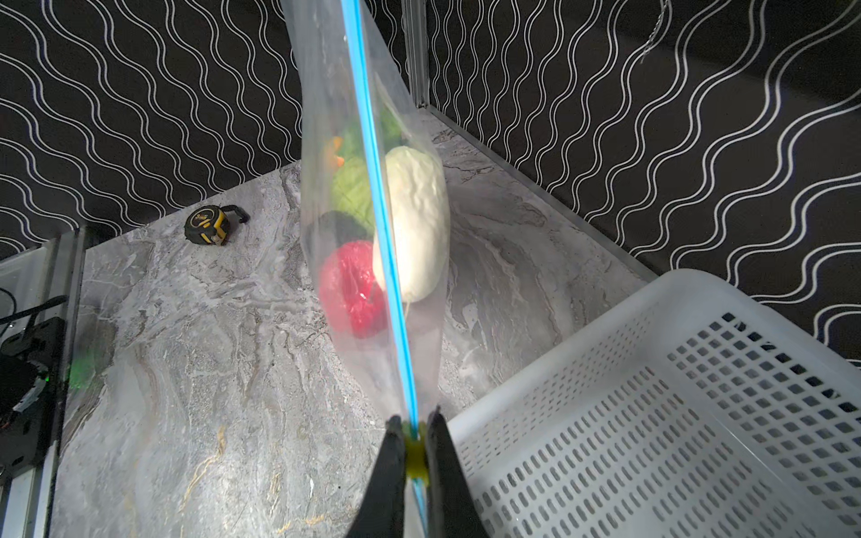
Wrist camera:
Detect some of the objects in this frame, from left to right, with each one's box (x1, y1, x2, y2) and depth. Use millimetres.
1. yellow black tape measure: [184, 205, 249, 245], 484 mm
2. white plastic basket: [449, 269, 861, 538], 306 mm

